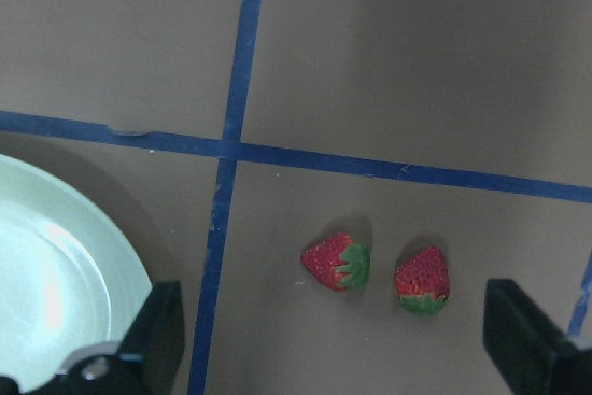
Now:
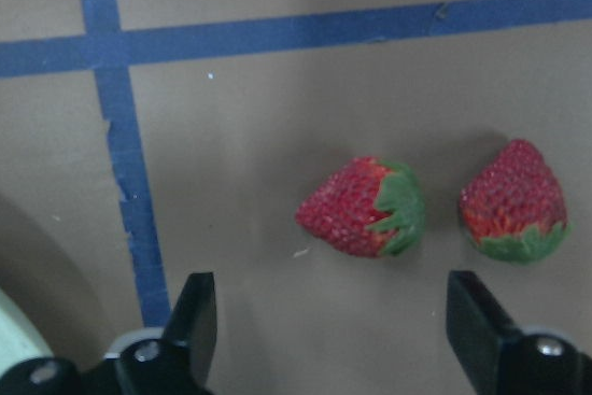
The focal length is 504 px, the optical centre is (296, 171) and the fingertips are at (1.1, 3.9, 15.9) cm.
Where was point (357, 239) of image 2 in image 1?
[326, 273]
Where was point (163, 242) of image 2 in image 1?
[224, 258]
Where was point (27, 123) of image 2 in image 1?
[175, 177]
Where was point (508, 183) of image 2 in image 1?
[421, 268]
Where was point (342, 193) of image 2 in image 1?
[326, 248]
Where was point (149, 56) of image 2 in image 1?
[249, 158]
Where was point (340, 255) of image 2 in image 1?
[314, 283]
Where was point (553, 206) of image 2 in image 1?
[441, 285]
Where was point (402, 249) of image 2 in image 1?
[349, 286]
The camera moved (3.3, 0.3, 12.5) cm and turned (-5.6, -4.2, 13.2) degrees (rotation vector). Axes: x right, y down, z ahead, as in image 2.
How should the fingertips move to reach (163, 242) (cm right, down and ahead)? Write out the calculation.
Same point in image 1: (224, 258)
Lens distortion: small
With the camera's turn undone = (224, 258) rotated by (5.6, 4.2, -13.2) degrees = (277, 218)
Disparity in x = 277 − 163 = 114 px
Pixels from centre = 277 − 296 = -19 px
Depth = (focal length × move right − pixels from centre × move ahead) / disparity = (504 × 3.3 − (-19) × 12.5) / 114 = (1663.2 − (-237.5)) / 114 = 1900.7 / 114 = 16.7 cm
Right of the camera = (x − centre x) × depth / focal length = (163 − 296) × 16.7 / 504 = -4.4 cm
Down from the camera = (y − centre y) × depth / focal length = (242 − 171) × 16.7 / 504 = 2.4 cm
From the fingertips = (right, down, depth) − fingertips = (-4.4, 2.4, 16.7) − (1.1, 3.9, 15.9) = (-5.5, -1.5, 0.8) cm
Between the fingers? no
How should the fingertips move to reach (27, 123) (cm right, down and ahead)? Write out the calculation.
Same point in image 1: (175, 177)
Lens distortion: small
With the camera's turn undone = (175, 177) rotated by (5.6, 4.2, -13.2) degrees = (212, 151)
Disparity in x = 212 − 27 = 185 px
Pixels from centre = 212 − 296 = -84 px
Depth = (focal length × move right − pixels from centre × move ahead) / disparity = (504 × 3.3 − (-84) × 12.5) / 185 = (1663.2 − (-1050)) / 185 = 2713.2 / 185 = 14.7 cm
Right of the camera = (x − centre x) × depth / focal length = (27 − 296) × 14.7 / 504 = -7.8 cm
Down from the camera = (y − centre y) × depth / focal length = (123 − 171) × 14.7 / 504 = -1.4 cm
From the fingertips = (right, down, depth) − fingertips = (-7.8, -1.4, 14.7) − (1.1, 3.9, 15.9) = (-8.9, -5.3, -1.2) cm
Between the fingers? no
